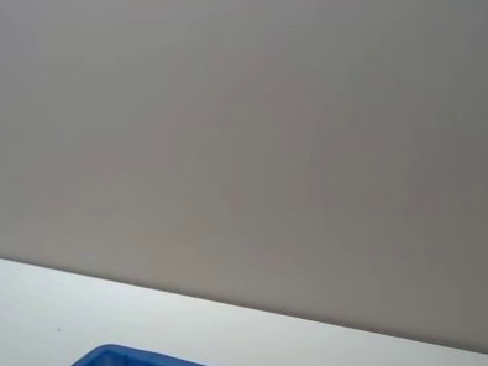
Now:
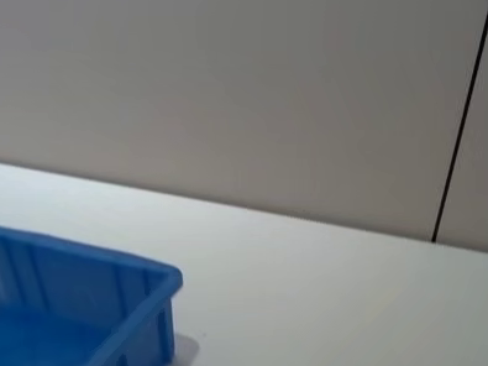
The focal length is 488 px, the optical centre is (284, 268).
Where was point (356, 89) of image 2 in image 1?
[428, 218]
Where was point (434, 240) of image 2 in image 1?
out of view
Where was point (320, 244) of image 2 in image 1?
[397, 358]
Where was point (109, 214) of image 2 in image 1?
[197, 328]
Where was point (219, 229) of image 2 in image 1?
[299, 343]
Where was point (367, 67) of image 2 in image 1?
[438, 200]
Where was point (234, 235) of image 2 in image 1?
[314, 349]
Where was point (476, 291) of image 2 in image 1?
out of view
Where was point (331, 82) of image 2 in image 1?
[404, 212]
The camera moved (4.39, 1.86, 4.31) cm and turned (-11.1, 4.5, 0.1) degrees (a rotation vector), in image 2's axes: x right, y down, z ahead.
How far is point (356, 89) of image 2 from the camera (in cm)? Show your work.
In image 1: (428, 218)
Lens distortion: small
Corrected for the turn = (428, 218) rotated by (11.1, -4.5, -0.1) degrees = (392, 121)
Parallax in x = 392 − 356 = 36 px
Pixels from centre = 392 − 284 = 108 px
Depth = (focal length × move right − pixels from centre × move ahead) ÷ parallax = (488 × 4.39 − 108 × 4.31) ÷ 36 = (2142.32 − 465.48) ÷ 36 = 1676.84 ÷ 36 = 46.6 cm
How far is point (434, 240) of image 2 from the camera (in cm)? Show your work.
In image 1: out of view, so can't triangulate
Estimated depth ≈ 53.3 cm
